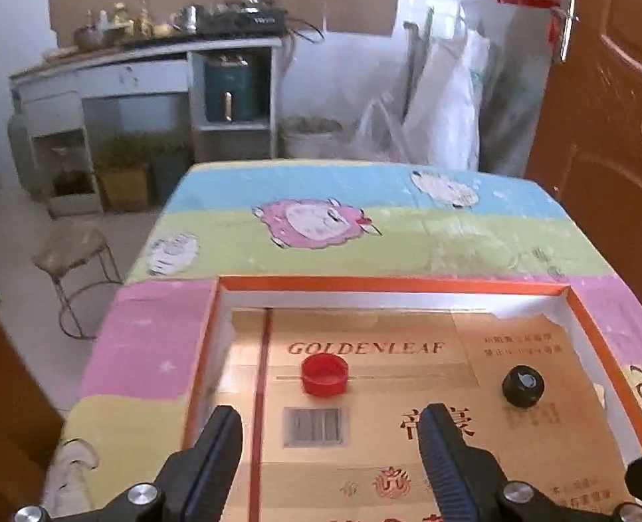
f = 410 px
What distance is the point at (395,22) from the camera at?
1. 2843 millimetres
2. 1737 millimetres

2

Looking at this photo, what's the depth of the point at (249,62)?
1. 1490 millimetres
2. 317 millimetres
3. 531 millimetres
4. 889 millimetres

1

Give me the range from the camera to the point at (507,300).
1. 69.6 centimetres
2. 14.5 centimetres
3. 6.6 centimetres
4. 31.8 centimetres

4

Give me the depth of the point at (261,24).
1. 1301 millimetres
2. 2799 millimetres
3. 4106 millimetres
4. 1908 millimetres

1

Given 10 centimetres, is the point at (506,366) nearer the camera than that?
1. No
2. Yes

1

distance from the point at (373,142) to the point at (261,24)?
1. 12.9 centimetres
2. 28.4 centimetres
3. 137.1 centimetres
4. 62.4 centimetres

4

